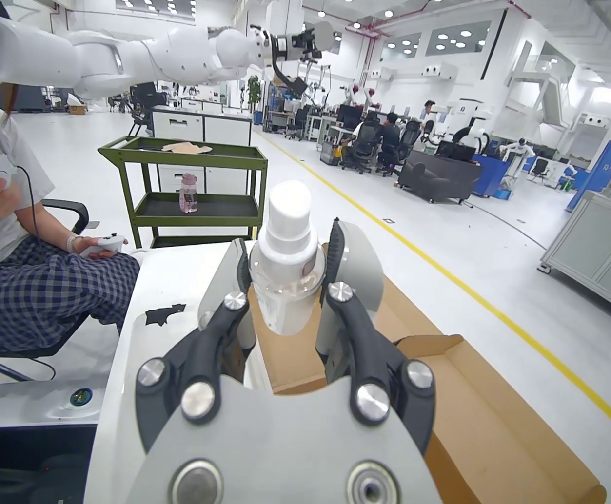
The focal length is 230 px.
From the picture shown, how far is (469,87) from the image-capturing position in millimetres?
4488

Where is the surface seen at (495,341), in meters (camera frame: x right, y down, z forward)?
(1.161, 0.550, 1.426)

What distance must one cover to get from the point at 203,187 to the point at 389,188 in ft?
9.460

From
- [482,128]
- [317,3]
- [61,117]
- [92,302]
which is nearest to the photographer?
[92,302]

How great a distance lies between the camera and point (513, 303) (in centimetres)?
175.9

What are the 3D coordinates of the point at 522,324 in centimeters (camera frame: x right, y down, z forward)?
(148.5, 50.1, 158.0)

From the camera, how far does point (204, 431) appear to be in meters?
0.052

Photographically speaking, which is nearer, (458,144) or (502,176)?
(458,144)

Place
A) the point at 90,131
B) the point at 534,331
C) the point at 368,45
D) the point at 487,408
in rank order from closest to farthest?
the point at 487,408
the point at 534,331
the point at 90,131
the point at 368,45

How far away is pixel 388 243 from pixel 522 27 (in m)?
5.036

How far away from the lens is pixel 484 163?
3742 mm

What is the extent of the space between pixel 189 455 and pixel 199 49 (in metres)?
0.705

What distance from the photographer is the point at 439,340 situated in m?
0.493

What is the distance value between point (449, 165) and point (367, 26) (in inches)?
202.28

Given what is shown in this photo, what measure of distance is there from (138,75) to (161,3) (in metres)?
7.382

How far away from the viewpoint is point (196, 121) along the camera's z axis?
5.235ft

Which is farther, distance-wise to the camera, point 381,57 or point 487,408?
point 381,57

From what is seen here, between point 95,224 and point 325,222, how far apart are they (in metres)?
1.961

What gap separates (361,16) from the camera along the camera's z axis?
5.213 metres

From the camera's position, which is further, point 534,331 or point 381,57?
point 381,57

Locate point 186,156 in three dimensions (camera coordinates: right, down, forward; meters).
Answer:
(-0.519, -0.411, 0.958)

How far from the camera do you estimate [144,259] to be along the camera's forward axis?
0.656 metres

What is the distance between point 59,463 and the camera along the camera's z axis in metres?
0.471
